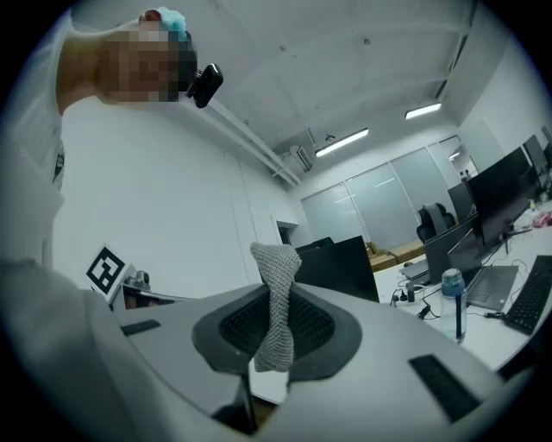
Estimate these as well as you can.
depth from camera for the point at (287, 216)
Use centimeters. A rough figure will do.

around 295 centimeters

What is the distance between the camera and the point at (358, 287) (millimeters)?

around 471 millimeters

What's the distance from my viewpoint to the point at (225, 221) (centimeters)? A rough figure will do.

around 135 centimeters

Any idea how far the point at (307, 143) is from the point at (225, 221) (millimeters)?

around 2988 millimeters

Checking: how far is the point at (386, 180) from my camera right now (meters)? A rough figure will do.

around 2.42 meters

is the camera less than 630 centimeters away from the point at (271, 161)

yes

